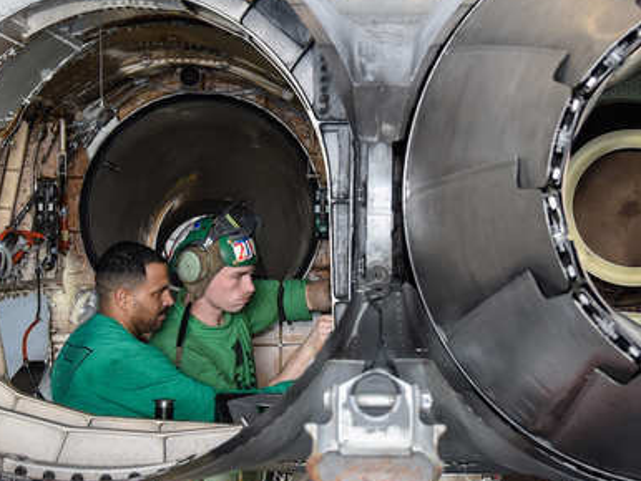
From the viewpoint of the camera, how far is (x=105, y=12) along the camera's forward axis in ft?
10.4

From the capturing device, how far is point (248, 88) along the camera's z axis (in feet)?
15.0

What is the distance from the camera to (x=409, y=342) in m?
2.10

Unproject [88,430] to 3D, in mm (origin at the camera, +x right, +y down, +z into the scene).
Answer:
(-606, 497, 2804)

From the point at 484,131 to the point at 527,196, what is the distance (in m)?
0.16

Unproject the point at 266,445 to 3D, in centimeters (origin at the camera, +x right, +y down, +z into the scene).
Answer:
(-11, 43, 221)

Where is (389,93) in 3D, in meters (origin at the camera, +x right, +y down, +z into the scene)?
(0.14, -0.30, 2.13)

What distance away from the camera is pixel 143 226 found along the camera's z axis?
17.2 ft

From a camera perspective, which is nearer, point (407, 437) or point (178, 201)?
point (407, 437)

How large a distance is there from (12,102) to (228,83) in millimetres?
1247

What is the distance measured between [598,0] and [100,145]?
9.88 ft

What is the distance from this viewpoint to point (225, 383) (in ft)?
13.3

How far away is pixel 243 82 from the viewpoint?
4495 millimetres

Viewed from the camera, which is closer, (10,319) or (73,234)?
(73,234)

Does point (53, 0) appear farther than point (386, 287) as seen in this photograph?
Yes

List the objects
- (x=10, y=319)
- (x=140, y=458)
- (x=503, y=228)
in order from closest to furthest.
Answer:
(x=503, y=228)
(x=140, y=458)
(x=10, y=319)

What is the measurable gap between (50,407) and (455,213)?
5.12ft

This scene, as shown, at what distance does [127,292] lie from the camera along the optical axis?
12.1 feet

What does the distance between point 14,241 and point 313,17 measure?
202 centimetres

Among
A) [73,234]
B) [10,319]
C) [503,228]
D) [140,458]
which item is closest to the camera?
[503,228]

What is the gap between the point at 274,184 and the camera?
537cm

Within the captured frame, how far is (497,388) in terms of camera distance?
195 cm

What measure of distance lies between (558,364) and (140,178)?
3.36 m
